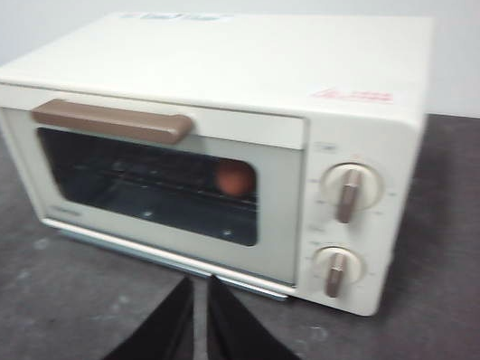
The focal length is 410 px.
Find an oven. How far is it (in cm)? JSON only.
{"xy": [263, 65], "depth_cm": 31.8}
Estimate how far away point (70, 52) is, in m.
0.394
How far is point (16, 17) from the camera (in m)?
0.838
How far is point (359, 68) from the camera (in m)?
0.296
